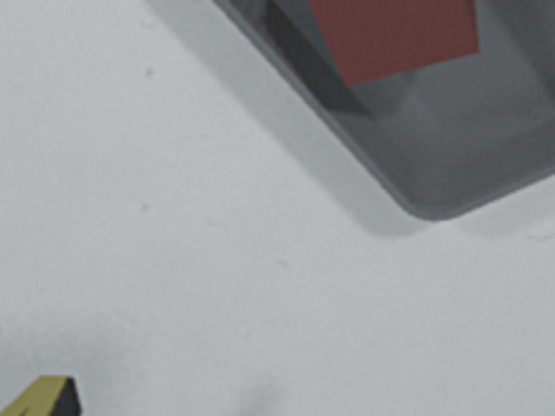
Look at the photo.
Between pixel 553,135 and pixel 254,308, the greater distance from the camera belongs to pixel 254,308.
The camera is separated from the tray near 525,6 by 21.9 cm.
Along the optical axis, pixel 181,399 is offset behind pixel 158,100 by 10.7 cm.
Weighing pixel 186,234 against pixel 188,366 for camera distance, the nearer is pixel 186,234.
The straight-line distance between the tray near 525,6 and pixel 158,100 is 10.7 cm.
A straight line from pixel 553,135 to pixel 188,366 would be 17.5 cm long.
